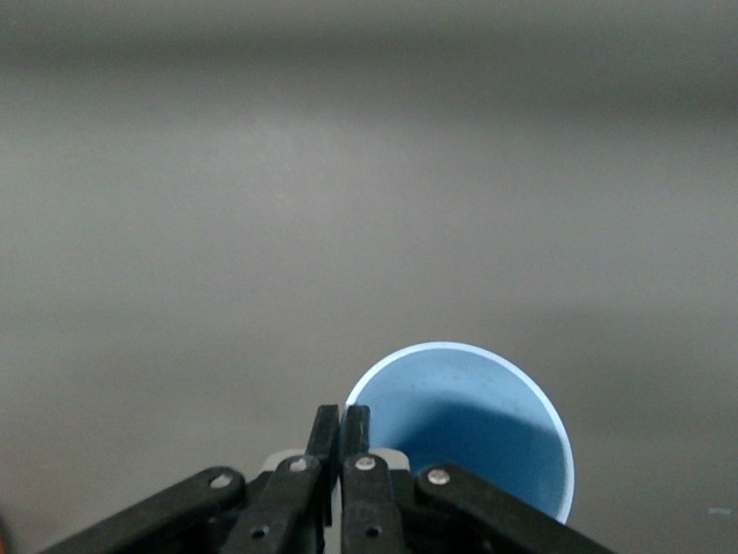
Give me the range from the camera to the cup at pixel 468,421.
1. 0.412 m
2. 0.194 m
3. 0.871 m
2.
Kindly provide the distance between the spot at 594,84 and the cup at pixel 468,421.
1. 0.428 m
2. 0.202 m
1.
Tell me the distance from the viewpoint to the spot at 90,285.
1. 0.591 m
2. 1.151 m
1.
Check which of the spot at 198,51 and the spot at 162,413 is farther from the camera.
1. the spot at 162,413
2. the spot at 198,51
1.
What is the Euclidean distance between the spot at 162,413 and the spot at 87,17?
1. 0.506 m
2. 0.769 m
1.
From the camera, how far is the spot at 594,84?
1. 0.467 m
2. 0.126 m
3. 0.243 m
1.
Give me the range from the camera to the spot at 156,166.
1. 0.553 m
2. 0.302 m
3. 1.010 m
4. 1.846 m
1.
